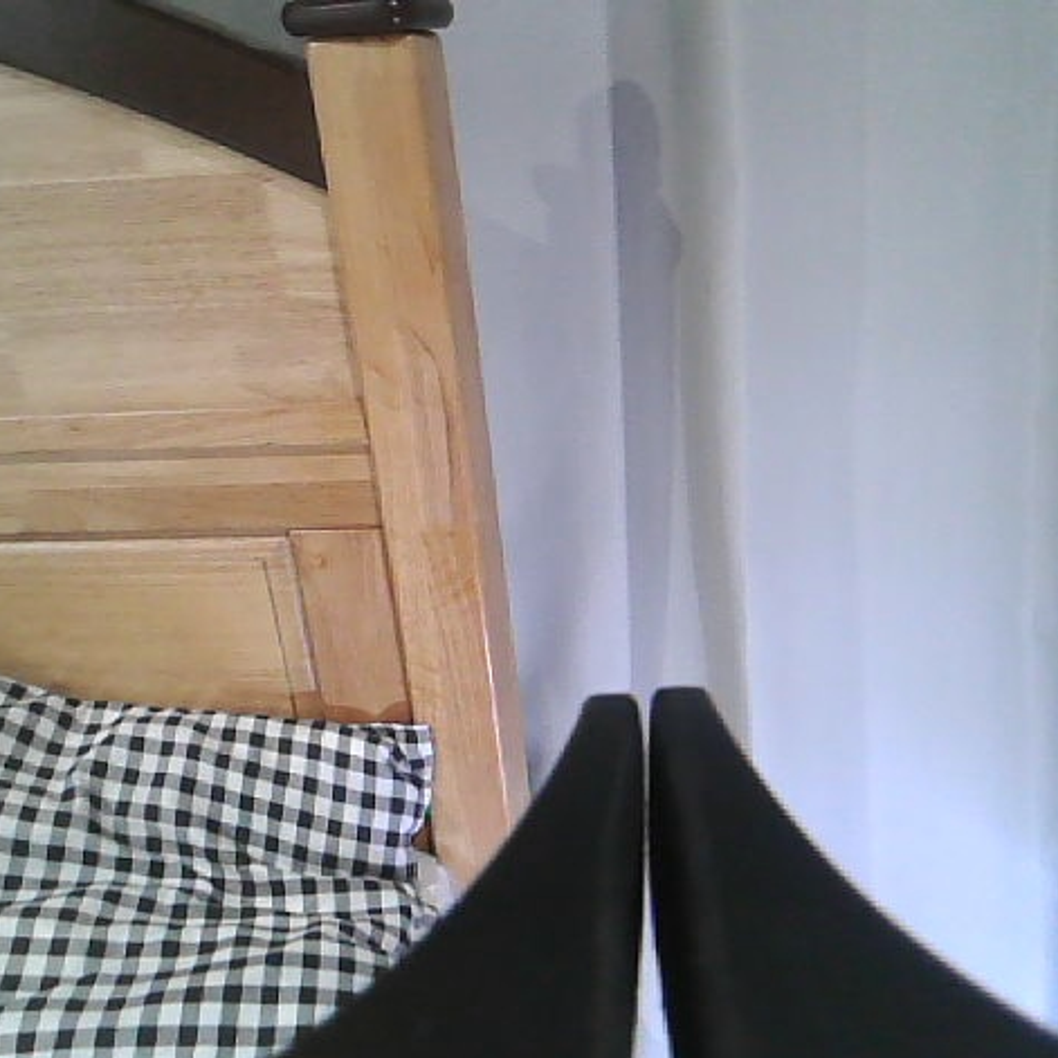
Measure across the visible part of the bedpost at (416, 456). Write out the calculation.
True size ≈ 7.3 cm
Edges: (375, 462), (489, 447)
Apparent size = √((489 - 375)² + (462 - 447)²) = 115 px
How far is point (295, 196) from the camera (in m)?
0.65
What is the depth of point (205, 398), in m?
0.70
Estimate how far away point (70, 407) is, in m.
0.71
